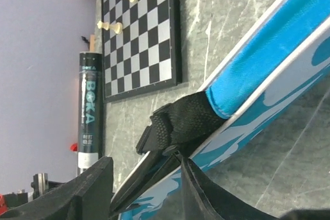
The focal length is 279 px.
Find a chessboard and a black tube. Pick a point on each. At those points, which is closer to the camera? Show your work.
Chessboard: pixel (143, 32), depth ≈ 56.4 cm
Black tube: pixel (89, 103), depth ≈ 75.4 cm
Depths: 56.4 < 75.4
Closer: chessboard
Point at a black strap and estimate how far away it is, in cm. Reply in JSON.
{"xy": [178, 126], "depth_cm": 15.1}
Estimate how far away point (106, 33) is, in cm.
72.1
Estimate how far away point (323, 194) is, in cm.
30.0
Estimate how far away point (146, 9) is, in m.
0.551
